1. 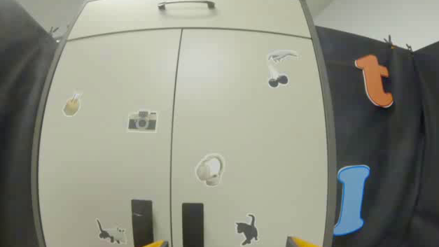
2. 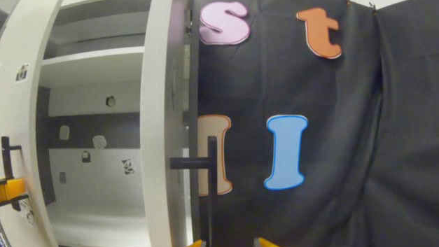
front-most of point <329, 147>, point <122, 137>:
Point <122, 137>.
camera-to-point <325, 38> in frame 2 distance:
82.3cm.
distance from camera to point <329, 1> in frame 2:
82.7cm.
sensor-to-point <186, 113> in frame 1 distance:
35.8cm.
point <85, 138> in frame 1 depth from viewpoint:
33.0cm.
